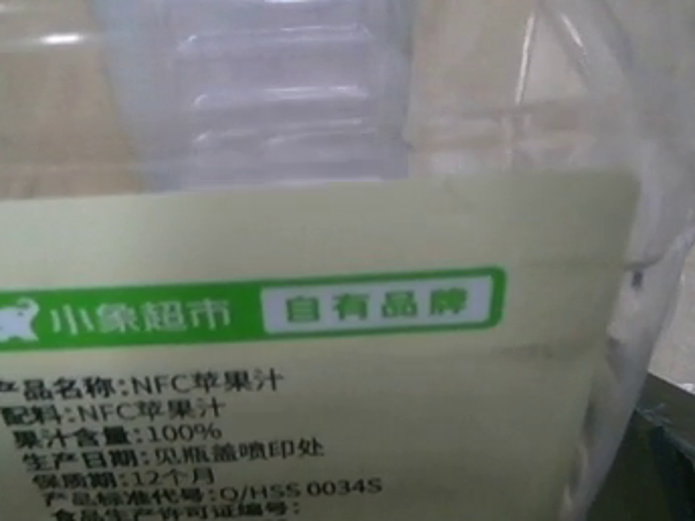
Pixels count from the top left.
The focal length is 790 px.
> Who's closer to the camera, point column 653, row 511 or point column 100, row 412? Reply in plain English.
Measured from the camera, the closer of point column 653, row 511 and point column 100, row 412 is point column 100, row 412.
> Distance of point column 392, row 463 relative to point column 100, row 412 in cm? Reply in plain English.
The Euclidean distance from point column 100, row 412 to point column 392, row 463 measures 2.6 centimeters.
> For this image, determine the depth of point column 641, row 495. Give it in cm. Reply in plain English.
The z-distance from the camera to point column 641, row 495 is 9.1 centimeters.
